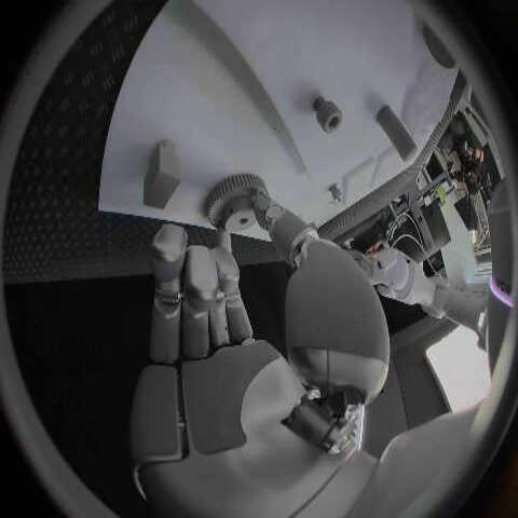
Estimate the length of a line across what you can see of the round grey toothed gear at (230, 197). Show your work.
Actual size ≈ 5.1 cm
Opposite edges: (207, 215), (259, 178)
Size in the image = √((259 - 207)² + (215 - 178)²) = 64 px
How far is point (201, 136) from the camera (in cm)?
6.9
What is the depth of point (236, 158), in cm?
9.4
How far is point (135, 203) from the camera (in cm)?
8.3
